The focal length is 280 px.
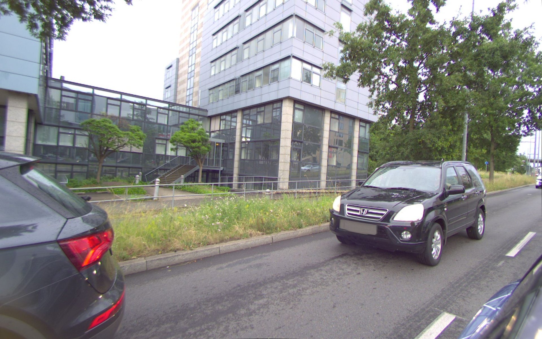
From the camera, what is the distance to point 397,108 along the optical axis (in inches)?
501

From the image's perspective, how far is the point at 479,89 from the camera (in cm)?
1153

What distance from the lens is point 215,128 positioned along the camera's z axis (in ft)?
113

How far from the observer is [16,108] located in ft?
43.8

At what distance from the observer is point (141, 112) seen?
36107mm

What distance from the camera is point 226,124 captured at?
1346 inches

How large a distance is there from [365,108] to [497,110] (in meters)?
11.5

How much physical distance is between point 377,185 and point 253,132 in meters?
23.1

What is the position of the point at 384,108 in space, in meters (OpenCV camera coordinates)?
(6.09, -2.91, 14.56)

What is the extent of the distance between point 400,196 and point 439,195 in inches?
30.0

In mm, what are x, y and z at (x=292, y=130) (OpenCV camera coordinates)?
(2167, -2980, 24447)

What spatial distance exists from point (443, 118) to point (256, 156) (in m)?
20.0

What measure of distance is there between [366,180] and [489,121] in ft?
71.6

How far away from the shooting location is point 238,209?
7079 millimetres

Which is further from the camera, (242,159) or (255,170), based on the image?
(242,159)

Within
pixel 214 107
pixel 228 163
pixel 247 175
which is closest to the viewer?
pixel 247 175

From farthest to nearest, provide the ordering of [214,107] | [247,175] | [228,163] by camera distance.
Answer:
[214,107], [228,163], [247,175]

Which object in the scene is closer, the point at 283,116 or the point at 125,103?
the point at 283,116

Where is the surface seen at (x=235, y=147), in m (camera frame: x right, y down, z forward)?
(-3.41, -1.90, 30.29)

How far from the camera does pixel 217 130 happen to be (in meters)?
33.9

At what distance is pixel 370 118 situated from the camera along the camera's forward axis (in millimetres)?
30823

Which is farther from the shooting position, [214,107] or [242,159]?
[214,107]

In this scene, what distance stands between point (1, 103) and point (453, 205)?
74.5 feet
